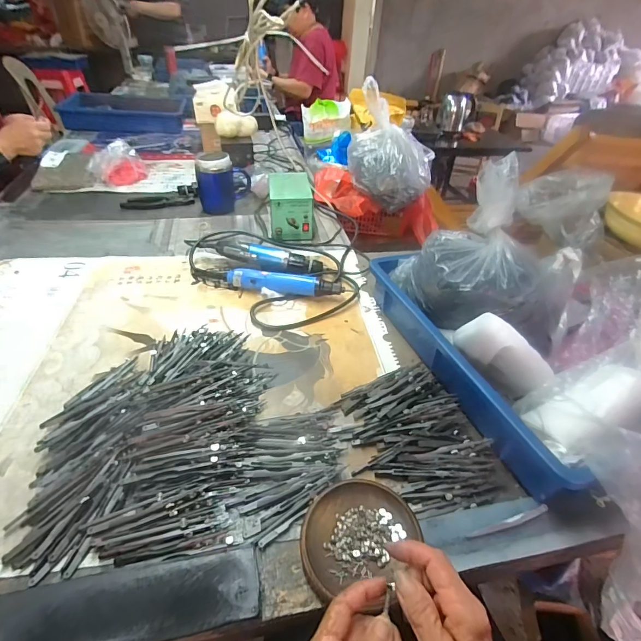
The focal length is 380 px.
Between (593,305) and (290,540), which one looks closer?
(290,540)

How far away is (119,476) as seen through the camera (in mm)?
400

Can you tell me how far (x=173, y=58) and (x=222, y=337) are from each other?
2.223 m

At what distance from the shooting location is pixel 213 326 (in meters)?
0.610

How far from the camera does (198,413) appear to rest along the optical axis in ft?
1.448

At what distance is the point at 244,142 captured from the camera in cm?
110.7

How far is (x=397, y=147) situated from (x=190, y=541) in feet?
3.009

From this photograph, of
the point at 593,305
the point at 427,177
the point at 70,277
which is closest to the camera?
the point at 593,305

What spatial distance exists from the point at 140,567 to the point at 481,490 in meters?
0.353

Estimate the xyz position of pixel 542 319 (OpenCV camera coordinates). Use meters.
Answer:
(0.318, -0.002, 0.546)

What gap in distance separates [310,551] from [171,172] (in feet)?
3.608

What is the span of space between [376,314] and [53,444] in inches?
19.10

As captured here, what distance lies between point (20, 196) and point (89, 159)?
21.1cm

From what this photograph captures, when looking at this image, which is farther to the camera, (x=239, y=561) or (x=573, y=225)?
(x=573, y=225)

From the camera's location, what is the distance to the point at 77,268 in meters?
0.719

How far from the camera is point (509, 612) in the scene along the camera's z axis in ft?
2.860

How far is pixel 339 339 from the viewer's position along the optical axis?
60.9cm

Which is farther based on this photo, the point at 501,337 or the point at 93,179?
the point at 93,179

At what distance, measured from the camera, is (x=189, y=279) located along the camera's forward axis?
0.709 metres

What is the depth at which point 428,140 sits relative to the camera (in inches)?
83.87

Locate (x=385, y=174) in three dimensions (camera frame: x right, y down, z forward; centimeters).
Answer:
(16.2, -36.1, 94.6)

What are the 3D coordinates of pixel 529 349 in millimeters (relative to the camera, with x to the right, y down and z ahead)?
(242, 34, 442)

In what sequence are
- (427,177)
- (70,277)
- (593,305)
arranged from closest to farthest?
(593,305), (70,277), (427,177)
